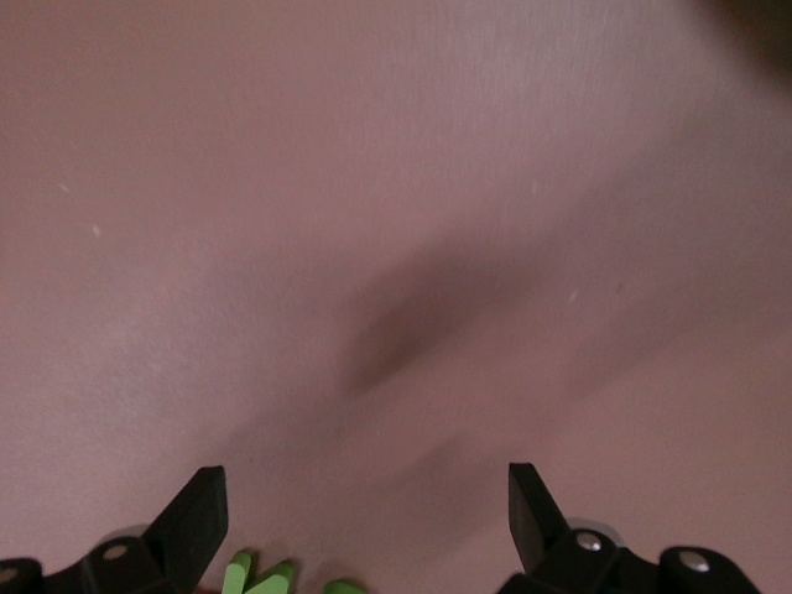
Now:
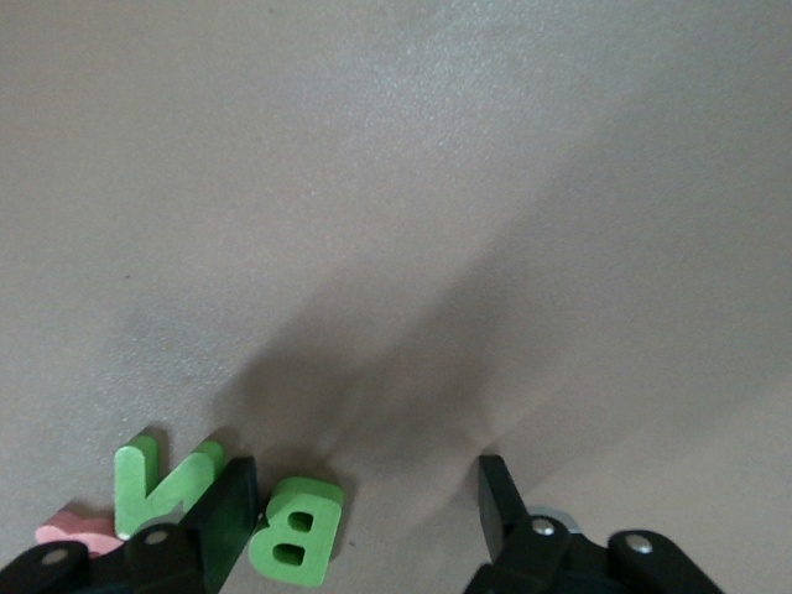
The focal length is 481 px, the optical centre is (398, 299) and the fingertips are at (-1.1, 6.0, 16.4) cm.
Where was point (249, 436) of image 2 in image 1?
[313, 552]
